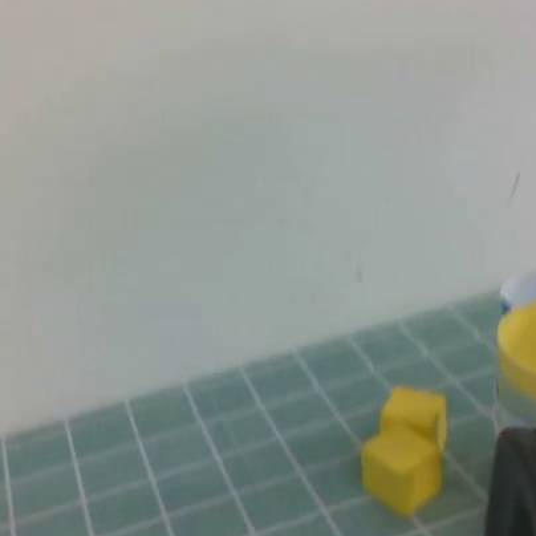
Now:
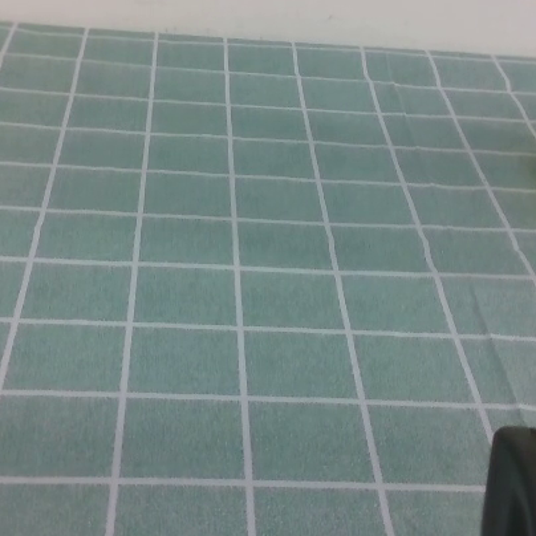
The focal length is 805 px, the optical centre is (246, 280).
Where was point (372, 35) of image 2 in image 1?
[191, 371]
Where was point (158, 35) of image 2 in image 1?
[5, 441]
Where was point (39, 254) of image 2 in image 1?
out of view
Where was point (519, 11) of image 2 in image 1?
[303, 313]
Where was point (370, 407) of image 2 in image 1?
out of view
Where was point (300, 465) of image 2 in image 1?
out of view
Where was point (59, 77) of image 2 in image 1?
out of view
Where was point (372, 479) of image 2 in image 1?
out of view
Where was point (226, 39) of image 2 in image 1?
[67, 421]
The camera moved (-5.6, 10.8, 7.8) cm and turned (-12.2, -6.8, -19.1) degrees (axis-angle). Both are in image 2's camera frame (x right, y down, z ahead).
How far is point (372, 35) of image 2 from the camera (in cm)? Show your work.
Same point in image 1: (191, 371)
Lens distortion: small
With the camera's turn undone = (191, 371) rotated by (12.2, 6.8, 19.1) degrees = (287, 195)
Shift in y = 195 - 35 = 160 px
Pixels from centre = 195 - 280 = -85 px
Depth = (focal length * move down - pixels from centre * move ahead) / shift = (805 * 10.8 - (-85) * 7.8) / 160 = (8694 - (-663)) / 160 = 9357 / 160 = 58.5 cm
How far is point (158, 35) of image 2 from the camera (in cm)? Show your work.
Same point in image 1: (5, 441)
Lens distortion: small
With the camera's turn undone = (5, 441) rotated by (12.2, 6.8, 19.1) degrees = (97, 200)
Shift in y = 200 - 35 = 165 px
Pixels from centre = 200 - 280 = -80 px
Depth = (focal length * move down - pixels from centre * move ahead) / shift = (805 * 10.8 - (-80) * 7.8) / 165 = (8694 - (-624)) / 165 = 9318 / 165 = 56.5 cm
